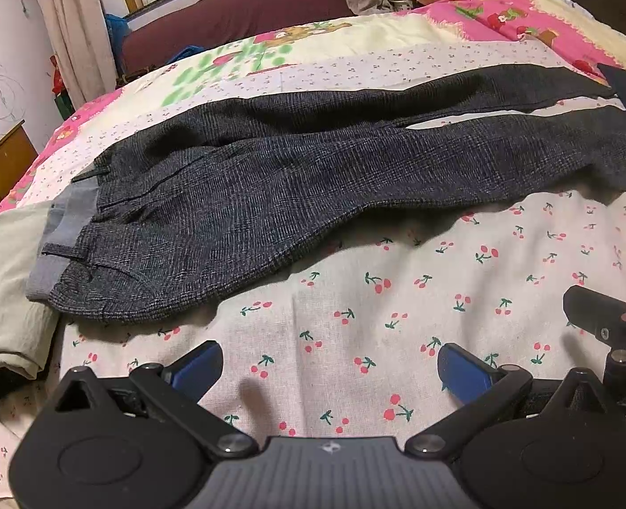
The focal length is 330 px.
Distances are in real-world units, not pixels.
**What's the length of the vector from the spot at [348, 76] to the spot at [290, 5]?**
about 171.7 centimetres

**does the spot at [358, 300] exceed 11 centimetres in distance from the camera
Yes or no?**
yes

**Between the spot at [286, 230] and the spot at [290, 5], how much farther out is the latter?**
about 141.6 centimetres

**closer one? the spot at [331, 264] / the spot at [537, 56]**
the spot at [331, 264]

**The spot at [348, 76] is less than 100 centimetres from camera, true? Yes or no?**
yes

**Compute the norm of the vector from the spot at [331, 264] to the spot at [358, 300].**
about 3.1 centimetres

**What's the z-distance of the spot at [352, 65] from the camera?**
about 55.1 centimetres

